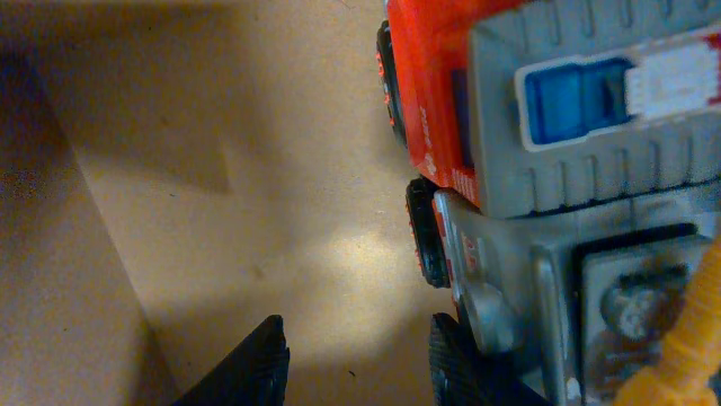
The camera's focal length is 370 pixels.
Is point (x=124, y=361) less than 2 in away from where the picture was taken? Answer in JSON.
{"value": false}

How far off is point (x=124, y=361) from point (x=337, y=133) in inches? Answer in JSON.
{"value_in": 4.6}

Distance from point (x=94, y=152) to point (x=317, y=234) in inches? Answer in JSON.
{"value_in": 3.2}

Estimate depth: point (x=400, y=264). Measure in inches. Answer in JSON.
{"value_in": 5.2}

depth from camera for point (x=94, y=152)
Measure in inches. Answer in JSON.
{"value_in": 4.9}

Distance of point (x=337, y=133) from the lens in inches? Answer in JSON.
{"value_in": 4.6}

how far away is point (x=213, y=220) from the camera in this shot
Measure in inches. Answer in JSON.
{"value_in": 5.2}

Along the viewing direction, how far away is point (x=317, y=234) in inches? Answer in JSON.
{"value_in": 5.1}

